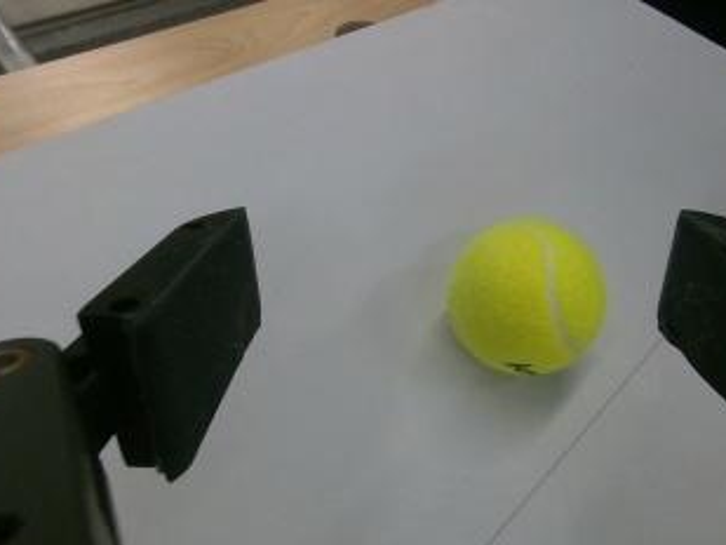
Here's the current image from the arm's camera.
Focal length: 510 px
Test: the ball width greater than 0.1 m?
Options: No | Yes
No
What's the range from the camera to the ball?
Options: 0.329 m | 0.569 m | 0.190 m
0.190 m
